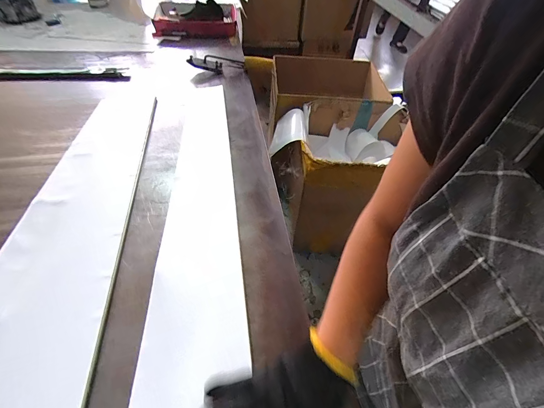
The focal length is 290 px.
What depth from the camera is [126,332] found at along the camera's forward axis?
1.318 feet

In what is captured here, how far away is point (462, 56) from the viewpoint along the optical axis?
18.8 centimetres

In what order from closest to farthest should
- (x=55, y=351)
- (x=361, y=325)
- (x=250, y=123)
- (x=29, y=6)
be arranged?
1. (x=361, y=325)
2. (x=55, y=351)
3. (x=250, y=123)
4. (x=29, y=6)

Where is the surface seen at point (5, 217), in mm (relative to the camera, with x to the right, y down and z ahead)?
(-474, 23, 519)

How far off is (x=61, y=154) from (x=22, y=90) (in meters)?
0.334

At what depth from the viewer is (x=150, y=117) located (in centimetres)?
73.2

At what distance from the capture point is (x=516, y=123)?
0.533 ft

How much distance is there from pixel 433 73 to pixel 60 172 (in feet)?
2.159

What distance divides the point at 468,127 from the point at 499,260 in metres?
0.086

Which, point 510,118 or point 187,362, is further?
point 187,362

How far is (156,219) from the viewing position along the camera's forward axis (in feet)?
1.728

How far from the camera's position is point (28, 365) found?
0.364 metres

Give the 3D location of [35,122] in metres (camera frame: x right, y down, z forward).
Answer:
(-0.562, -0.194, 0.693)

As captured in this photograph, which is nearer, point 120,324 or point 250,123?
point 120,324

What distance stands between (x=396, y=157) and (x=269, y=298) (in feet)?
0.894

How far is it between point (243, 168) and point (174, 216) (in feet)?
0.574

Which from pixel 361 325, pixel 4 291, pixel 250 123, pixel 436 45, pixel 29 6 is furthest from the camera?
pixel 29 6

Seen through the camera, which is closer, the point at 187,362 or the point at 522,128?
the point at 522,128

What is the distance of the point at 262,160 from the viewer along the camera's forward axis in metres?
0.637

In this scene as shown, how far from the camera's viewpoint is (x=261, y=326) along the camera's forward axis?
0.418 metres

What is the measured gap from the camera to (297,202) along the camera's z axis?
123.8cm

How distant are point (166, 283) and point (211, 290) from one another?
0.233ft

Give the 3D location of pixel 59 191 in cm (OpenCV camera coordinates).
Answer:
(-40.3, -2.4, 55.2)
